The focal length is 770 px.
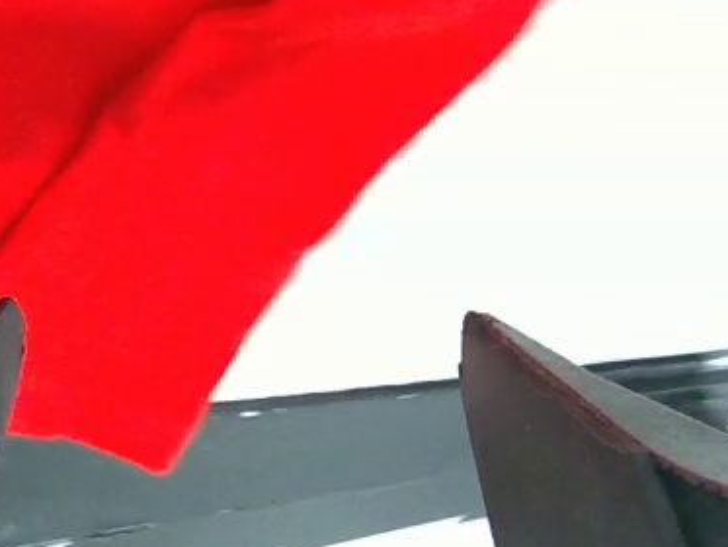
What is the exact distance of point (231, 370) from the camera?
273 millimetres

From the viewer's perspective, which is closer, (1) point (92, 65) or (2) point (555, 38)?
(1) point (92, 65)

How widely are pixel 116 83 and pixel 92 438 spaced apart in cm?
12.5

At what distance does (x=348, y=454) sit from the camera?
350 millimetres

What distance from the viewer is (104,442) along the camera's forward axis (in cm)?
24.5

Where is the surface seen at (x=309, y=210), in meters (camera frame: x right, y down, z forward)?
(-0.017, -0.019, 0.226)

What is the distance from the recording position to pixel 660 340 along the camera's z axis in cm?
42.6

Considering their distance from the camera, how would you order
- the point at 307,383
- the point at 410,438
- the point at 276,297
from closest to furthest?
the point at 276,297
the point at 307,383
the point at 410,438

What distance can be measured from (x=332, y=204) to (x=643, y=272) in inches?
7.57

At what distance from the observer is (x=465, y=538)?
0.506 m

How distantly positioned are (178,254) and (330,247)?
2.16 inches

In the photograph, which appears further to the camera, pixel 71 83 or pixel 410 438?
pixel 410 438

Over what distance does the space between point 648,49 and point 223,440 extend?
0.676 feet

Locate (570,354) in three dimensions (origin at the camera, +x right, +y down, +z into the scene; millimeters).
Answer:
(99, 39, 389)

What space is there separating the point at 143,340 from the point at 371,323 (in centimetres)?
9.4

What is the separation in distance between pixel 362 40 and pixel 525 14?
4.5cm

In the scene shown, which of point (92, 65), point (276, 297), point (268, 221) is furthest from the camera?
point (276, 297)

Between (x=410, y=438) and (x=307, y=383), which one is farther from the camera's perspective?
(x=410, y=438)

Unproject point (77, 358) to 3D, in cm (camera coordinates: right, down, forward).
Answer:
(-8.6, 2.6, 22.1)

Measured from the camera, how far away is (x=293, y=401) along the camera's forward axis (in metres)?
0.305

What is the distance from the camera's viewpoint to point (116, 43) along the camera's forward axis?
0.166 meters

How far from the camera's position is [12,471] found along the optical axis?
0.827 feet

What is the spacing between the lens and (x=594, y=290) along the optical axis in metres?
0.354
